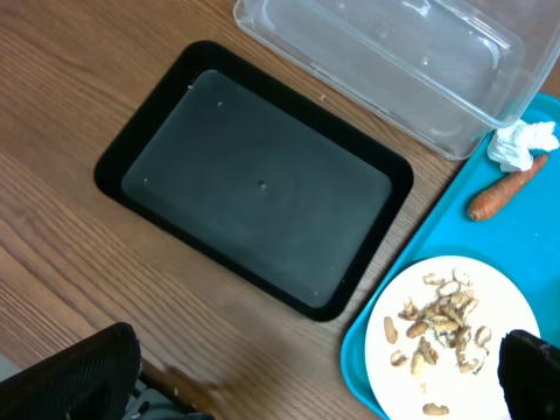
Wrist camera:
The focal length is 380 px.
Query: Would the NumPy slice img[:, img.shape[1] // 2:] include the part of the plate at (466, 391)?
Result: yes
Query: Would the plate at (466, 391) appear on the left or right if this photo were shown unmirrored?
Result: right
